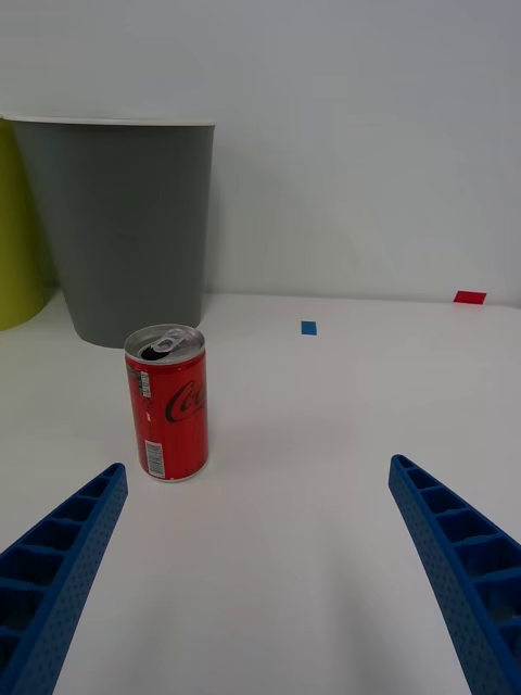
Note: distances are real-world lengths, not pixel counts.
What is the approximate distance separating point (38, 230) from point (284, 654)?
53.5 cm

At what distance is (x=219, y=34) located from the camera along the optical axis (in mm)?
481

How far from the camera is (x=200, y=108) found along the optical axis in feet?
1.70

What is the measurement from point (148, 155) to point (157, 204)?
4.5 centimetres

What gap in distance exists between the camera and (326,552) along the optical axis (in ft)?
0.87

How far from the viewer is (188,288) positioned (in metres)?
0.49

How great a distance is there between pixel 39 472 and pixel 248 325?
0.993 ft

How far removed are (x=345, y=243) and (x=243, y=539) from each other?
0.45 metres

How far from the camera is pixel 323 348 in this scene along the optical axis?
503 mm

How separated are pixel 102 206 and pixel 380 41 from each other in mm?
370

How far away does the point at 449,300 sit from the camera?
643mm

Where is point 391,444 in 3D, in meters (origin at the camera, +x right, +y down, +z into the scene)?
(0.113, 0.079, 0.357)

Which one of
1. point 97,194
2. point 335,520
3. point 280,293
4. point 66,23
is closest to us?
point 335,520

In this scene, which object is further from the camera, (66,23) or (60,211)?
(66,23)

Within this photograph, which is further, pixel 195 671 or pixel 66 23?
pixel 66 23

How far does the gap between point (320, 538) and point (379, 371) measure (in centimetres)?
22.8

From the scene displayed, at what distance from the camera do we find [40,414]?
37.4 centimetres

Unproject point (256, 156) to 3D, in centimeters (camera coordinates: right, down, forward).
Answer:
(0.1, -24.9, 54.7)

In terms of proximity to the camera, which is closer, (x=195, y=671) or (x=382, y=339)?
(x=195, y=671)

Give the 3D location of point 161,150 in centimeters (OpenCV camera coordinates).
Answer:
(-8.6, -18.1, 38.3)

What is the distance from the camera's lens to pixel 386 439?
362mm

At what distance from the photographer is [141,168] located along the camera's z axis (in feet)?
1.26

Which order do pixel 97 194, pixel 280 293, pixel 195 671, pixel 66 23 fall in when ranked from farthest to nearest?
pixel 280 293 → pixel 66 23 → pixel 97 194 → pixel 195 671
